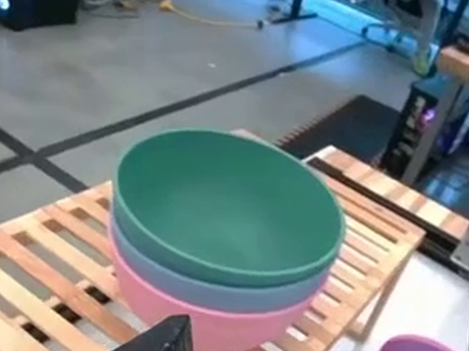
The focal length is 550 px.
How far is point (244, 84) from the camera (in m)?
3.578
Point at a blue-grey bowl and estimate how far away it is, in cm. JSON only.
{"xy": [254, 299], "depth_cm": 31.1}
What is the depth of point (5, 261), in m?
0.408
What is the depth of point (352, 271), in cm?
50.6
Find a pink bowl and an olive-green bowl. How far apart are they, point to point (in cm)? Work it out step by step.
Pink bowl: at (224, 331), depth ≈ 32.8 cm
Olive-green bowl: at (229, 212), depth ≈ 40.0 cm
Gap in the image plane ≈ 7.6 cm
Depth gap = 40.0 - 32.8 = 7.2 cm
Distance = √(gap in the image plane² + depth gap²) = √(7.6² + 7.2²) = 10.5 cm
